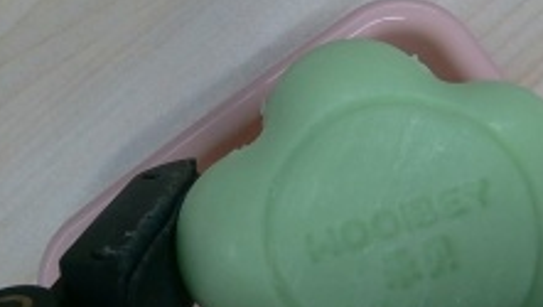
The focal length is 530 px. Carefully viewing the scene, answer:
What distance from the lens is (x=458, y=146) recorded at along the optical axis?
7.1 cm

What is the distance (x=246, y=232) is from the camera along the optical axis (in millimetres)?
72

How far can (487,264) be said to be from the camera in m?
0.070

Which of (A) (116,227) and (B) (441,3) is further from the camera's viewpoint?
(B) (441,3)

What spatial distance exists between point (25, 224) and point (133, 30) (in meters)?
0.067

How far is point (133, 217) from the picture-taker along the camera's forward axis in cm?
7.6

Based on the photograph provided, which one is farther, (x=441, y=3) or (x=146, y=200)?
(x=441, y=3)

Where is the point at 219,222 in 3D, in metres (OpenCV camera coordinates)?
(-0.007, 0.009, 0.074)

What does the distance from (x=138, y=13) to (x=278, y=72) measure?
0.058 meters

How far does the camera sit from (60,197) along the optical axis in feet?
0.545

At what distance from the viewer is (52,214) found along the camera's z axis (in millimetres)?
166

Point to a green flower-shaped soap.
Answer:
[386, 261]

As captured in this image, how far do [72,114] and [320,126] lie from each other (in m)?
0.117

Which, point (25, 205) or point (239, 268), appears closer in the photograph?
point (239, 268)

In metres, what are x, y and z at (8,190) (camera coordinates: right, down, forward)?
(-0.079, 0.011, 0.168)

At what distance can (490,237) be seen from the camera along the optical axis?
70 mm

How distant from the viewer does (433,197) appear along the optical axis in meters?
0.070

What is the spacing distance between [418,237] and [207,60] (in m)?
0.109
